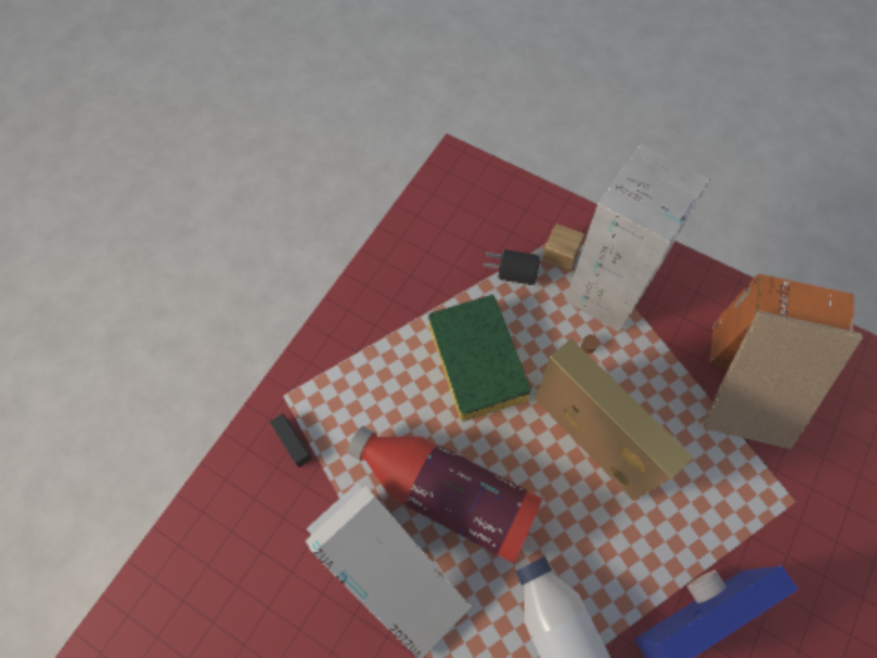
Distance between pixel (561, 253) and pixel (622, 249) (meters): 0.130
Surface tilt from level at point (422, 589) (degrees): 44
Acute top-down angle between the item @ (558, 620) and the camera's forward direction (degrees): 20
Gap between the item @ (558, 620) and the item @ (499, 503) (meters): 0.007
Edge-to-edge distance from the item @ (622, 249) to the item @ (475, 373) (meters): 0.077
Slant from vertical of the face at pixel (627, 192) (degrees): 90
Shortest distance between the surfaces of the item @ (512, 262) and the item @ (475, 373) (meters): 0.030
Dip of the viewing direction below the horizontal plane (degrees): 67
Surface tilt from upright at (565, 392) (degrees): 0
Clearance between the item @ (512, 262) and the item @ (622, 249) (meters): 0.036
